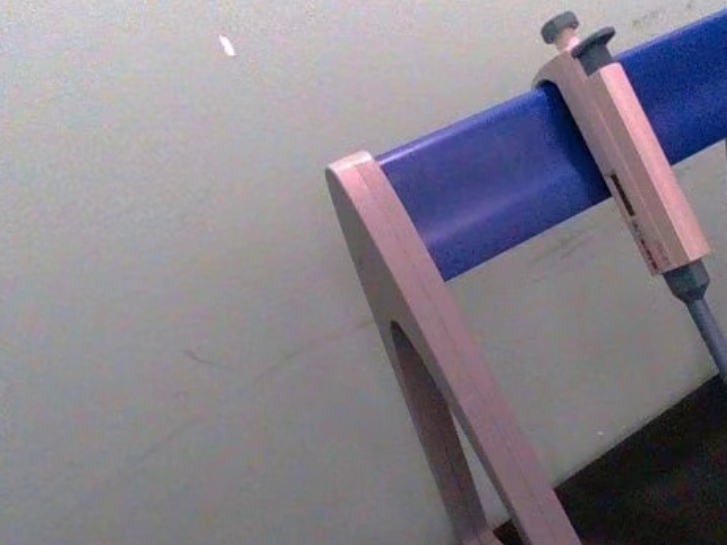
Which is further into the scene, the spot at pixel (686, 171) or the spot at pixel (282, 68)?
The spot at pixel (686, 171) sits farther back.
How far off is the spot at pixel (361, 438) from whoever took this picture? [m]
It's roughly 0.397 m from the lens.
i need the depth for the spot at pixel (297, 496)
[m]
I'd say 0.393 m.
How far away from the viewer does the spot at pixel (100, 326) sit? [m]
Around 0.357 m.
